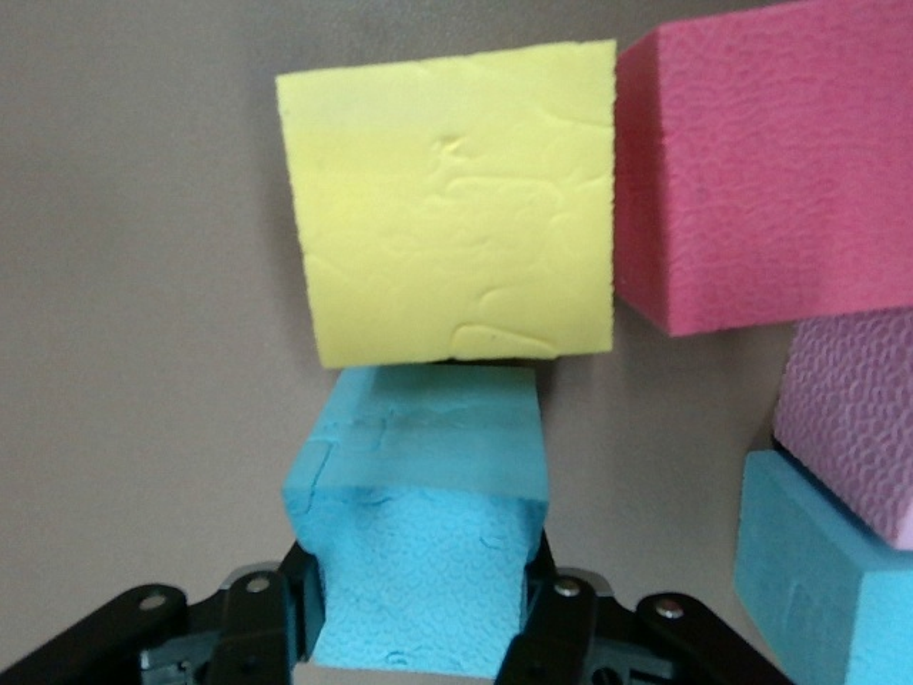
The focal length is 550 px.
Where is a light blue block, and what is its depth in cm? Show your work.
Pixel: (417, 488)
Opposite edges: (289, 514), (542, 524)
Size in pixels = sqrt((542 - 289)^2 + (524 - 514)^2) = 253 px
Physical size: about 5.6 cm
Depth = focal length * physical size / size in pixels = 550 * 5.6 / 253 = 12.2 cm
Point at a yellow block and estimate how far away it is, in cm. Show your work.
Pixel: (451, 177)
Opposite edges: (298, 229), (611, 194)
Size in pixels = sqrt((611 - 298)^2 + (229 - 194)^2) = 315 px
Physical size: about 6.2 cm
Depth = focal length * physical size / size in pixels = 550 * 6.2 / 315 = 10.8 cm
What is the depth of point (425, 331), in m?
0.117
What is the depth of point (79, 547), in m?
0.207
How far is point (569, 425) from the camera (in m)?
0.187
